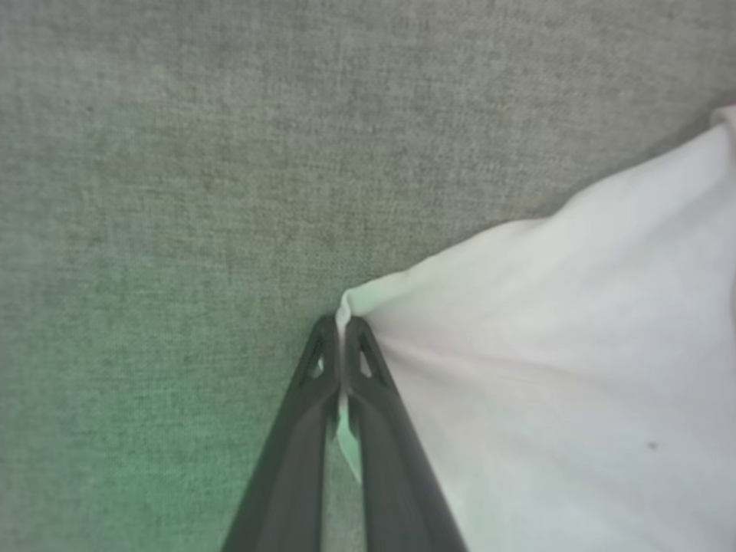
Question: Report the depth value at the spot at pixel (x=111, y=33). I need it in metres. A rough figure will do.
Answer: 0.07 m

Question: Estimate how far from the lens the spot at pixel (x=499, y=27) is. I need it in metres. A rough figure will do.
Answer: 0.09 m

Question: Please report the distance between the lens and the spot at pixel (x=318, y=45). I need it in metres. A rough figure will do.
Answer: 0.08 m

Question: How much distance lies between the spot at pixel (x=349, y=128) and the spot at pixel (x=318, y=45), point to point (metres)? A rough figure will do.
Answer: 0.02 m

Question: How far away from the viewer does the spot at pixel (x=222, y=99) sit (metres)? A rough figure will do.
Answer: 0.08 m

Question: Please tell me the depth of the spot at pixel (x=349, y=128) as seen from the camera. I need it in metres. A rough figure will do.
Answer: 0.08 m

